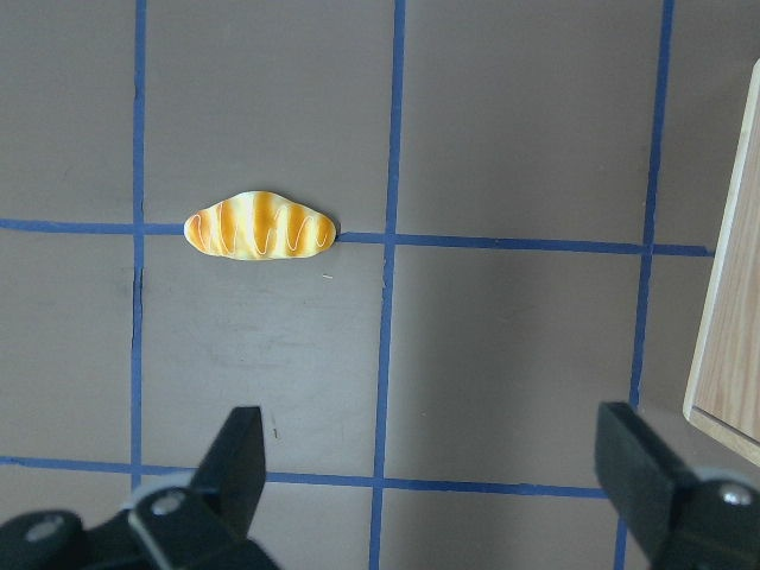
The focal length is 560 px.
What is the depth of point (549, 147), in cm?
48.8
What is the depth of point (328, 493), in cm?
52.2
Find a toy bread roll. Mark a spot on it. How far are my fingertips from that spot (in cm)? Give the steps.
Where the fingertips would meet: pixel (429, 418), depth ~ 15.9 cm
Toy bread roll: pixel (260, 227), depth ~ 46.9 cm
Forward = object depth - fingertip depth = 46.9 - 15.9 = 31.0 cm
Right of the fingertips ~ -12.0 cm
Down from the fingertips ~ -8.6 cm
Straight-line distance = sqrt(forward**2 + right**2 + down**2) = sqrt(31.0**2 + (-12.0)**2 + (-8.6)**2) = 34.3 cm
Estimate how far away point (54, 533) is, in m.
0.091
